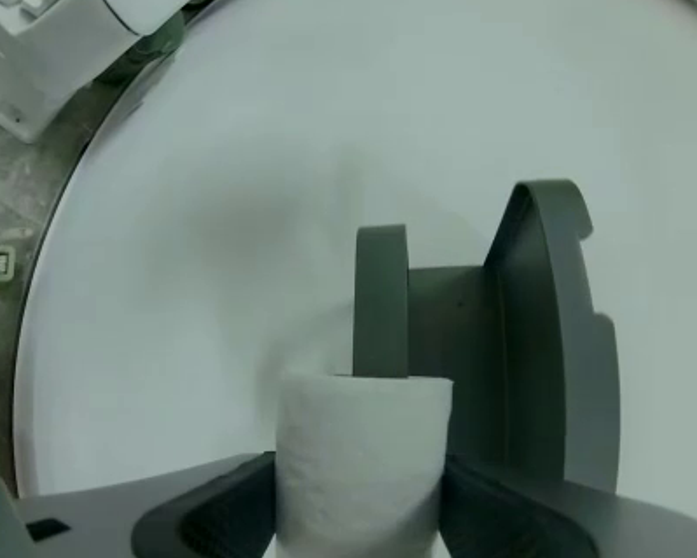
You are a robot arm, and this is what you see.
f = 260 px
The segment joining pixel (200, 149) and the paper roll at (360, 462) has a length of 37.3 cm.
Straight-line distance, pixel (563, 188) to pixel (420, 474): 10.9 cm.
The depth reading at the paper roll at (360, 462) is 6.4 cm.
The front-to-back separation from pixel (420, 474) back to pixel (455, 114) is 17.1 cm.
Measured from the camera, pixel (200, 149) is 30.3 cm away.
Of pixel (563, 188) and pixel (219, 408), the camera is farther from pixel (219, 408).
